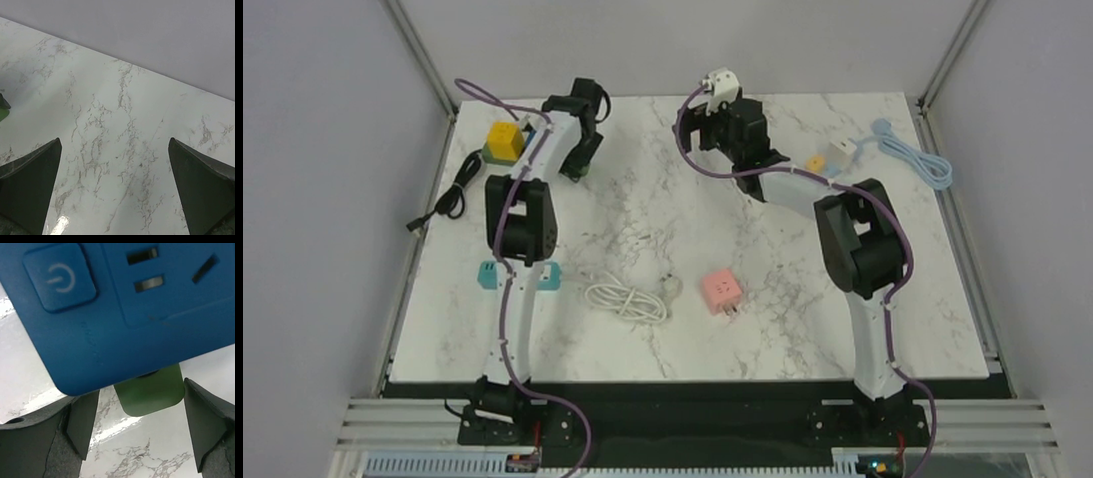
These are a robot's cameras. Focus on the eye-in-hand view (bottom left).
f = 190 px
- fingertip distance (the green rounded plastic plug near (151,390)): 1 in
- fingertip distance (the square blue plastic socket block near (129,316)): 4 in
